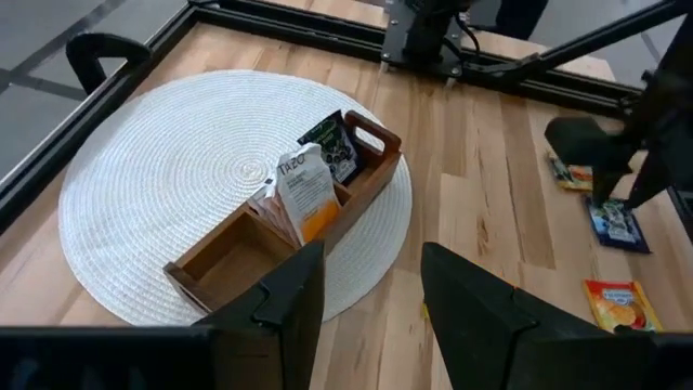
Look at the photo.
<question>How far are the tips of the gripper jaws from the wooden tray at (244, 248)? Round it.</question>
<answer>26 centimeters</answer>
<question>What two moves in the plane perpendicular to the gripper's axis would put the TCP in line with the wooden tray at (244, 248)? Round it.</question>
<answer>left: 11 centimeters, down: 11 centimeters</answer>
